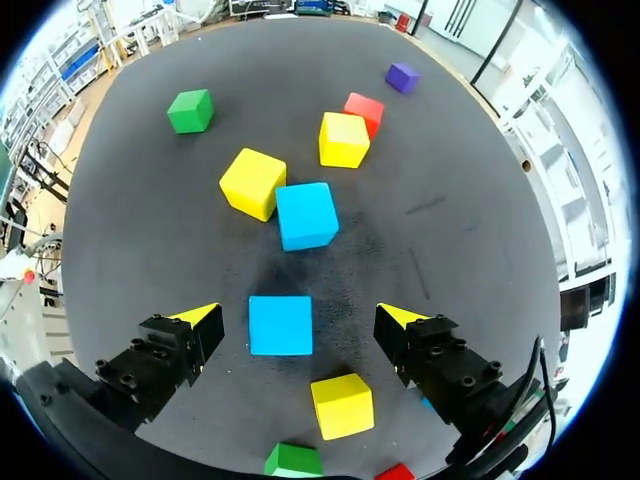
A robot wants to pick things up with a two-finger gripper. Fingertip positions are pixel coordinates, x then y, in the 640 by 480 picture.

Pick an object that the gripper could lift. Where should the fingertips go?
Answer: [[257, 245], [303, 176]]

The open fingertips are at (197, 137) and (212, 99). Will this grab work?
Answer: Yes

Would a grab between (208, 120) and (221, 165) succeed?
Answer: No

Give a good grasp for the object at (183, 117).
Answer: [[165, 118], [228, 117]]

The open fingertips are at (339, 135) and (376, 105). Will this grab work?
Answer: No

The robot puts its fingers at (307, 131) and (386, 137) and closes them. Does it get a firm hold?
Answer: Yes

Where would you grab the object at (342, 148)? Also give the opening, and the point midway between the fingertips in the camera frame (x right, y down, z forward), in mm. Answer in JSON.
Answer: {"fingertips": [[317, 121], [381, 152]], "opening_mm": 59, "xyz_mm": [35, -79, 158]}

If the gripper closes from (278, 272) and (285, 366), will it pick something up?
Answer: Yes

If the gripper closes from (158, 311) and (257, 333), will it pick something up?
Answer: No

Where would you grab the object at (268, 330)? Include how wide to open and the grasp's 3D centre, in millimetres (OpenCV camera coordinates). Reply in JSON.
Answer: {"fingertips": [[238, 319], [325, 320]], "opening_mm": 51, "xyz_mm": [-14, 51, 113]}

